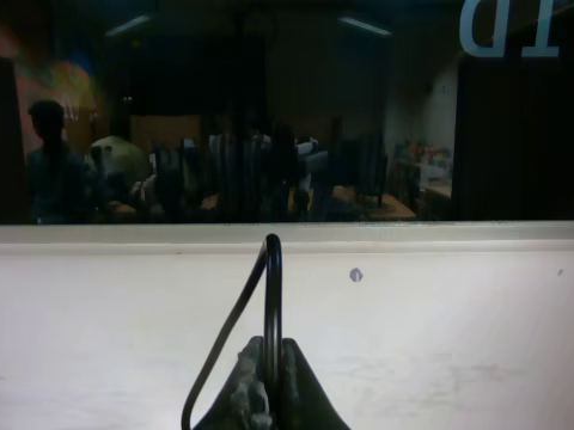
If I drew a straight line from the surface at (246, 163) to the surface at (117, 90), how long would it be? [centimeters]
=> 20.2
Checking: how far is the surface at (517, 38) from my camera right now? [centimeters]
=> 51.4
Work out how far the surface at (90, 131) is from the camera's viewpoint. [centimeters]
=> 53.3
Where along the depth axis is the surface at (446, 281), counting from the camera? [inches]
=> 20.8
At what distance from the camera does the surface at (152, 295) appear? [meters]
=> 0.524
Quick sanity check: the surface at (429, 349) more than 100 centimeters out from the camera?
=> no
